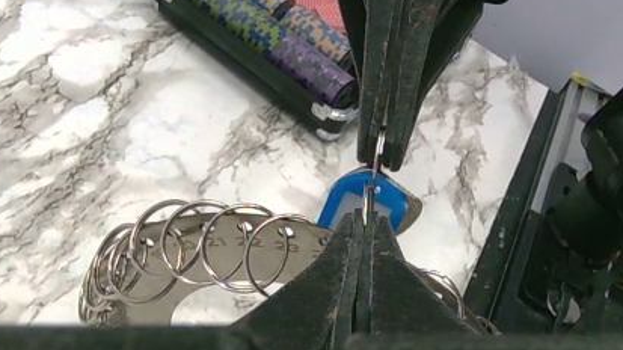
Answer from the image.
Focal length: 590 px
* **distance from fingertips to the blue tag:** 16 mm.
